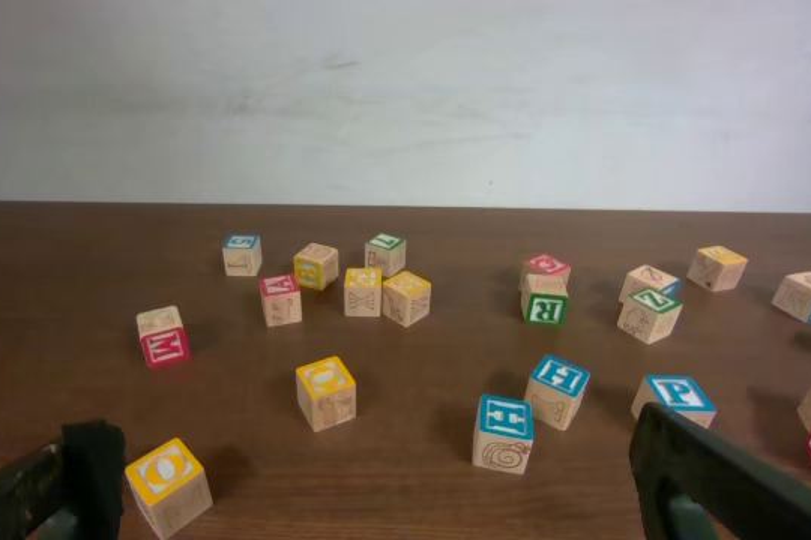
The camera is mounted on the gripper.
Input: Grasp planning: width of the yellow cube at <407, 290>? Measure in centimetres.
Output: 3.9 cm
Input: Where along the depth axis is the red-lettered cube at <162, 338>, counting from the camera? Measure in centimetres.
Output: 35.4 cm
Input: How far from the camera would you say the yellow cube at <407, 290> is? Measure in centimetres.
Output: 39.8 cm
